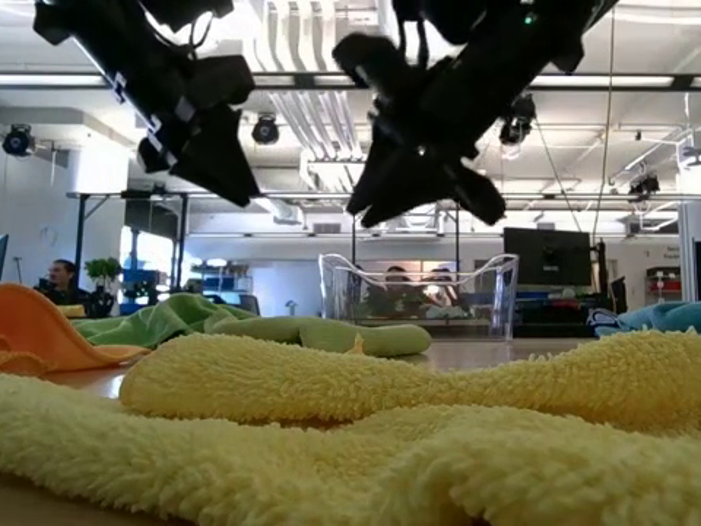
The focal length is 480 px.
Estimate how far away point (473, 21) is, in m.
0.372
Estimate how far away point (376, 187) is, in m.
0.357
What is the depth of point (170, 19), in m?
0.440
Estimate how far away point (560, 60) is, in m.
0.377
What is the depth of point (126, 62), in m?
0.401
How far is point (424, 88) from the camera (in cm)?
37.9
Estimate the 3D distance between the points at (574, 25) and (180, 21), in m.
0.341
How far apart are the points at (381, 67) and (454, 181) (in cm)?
12.6
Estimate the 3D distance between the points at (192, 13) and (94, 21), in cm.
7.7
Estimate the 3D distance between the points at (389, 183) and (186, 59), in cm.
23.4
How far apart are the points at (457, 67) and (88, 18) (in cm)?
30.6
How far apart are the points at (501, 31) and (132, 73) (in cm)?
30.5
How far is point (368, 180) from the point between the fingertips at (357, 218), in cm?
3.4
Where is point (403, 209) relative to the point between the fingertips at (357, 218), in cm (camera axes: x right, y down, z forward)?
3.7, -0.7, -0.2
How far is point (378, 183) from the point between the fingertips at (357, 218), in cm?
4.0
